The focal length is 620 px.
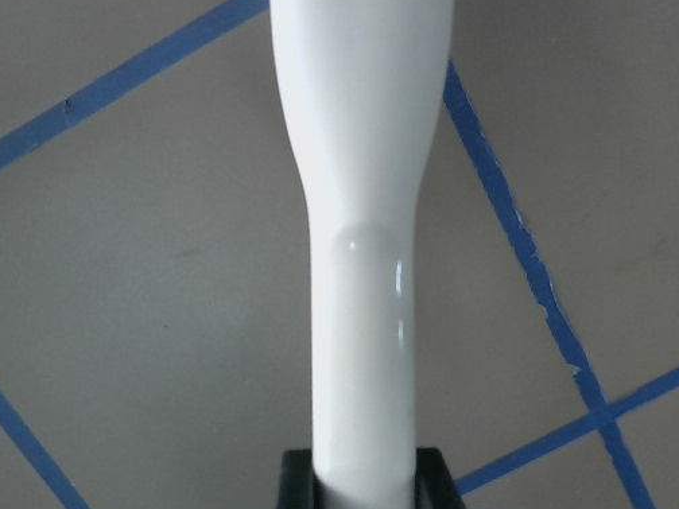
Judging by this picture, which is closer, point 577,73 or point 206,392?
point 577,73

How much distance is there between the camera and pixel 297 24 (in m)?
0.153

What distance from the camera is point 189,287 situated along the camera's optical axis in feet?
0.875

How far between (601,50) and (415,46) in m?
0.140

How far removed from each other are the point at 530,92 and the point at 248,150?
0.118 meters

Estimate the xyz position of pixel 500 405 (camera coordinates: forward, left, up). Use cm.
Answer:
(29.2, -7.5, -7.1)

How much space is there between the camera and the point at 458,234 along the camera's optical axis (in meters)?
0.271

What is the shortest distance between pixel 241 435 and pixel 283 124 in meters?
0.143

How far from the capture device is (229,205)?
0.851 ft

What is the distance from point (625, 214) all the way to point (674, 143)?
0.035 meters

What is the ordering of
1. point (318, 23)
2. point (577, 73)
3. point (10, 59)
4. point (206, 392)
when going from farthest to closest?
point (206, 392) → point (577, 73) → point (10, 59) → point (318, 23)

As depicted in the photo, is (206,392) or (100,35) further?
(206,392)

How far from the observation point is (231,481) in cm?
29.2

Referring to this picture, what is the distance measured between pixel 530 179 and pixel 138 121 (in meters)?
0.164

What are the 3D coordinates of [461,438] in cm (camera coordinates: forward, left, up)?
(29.5, -5.7, -8.7)

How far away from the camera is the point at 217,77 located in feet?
0.808

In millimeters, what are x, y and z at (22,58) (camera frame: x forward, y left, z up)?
(238, 123, 76)

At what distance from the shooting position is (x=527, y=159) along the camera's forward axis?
265 millimetres

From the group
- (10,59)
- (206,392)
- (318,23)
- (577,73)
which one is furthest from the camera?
(206,392)

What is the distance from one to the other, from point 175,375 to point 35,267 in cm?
7.5

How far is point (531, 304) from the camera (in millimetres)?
281

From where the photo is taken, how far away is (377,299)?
0.485 ft

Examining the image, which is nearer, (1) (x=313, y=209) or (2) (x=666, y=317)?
(1) (x=313, y=209)
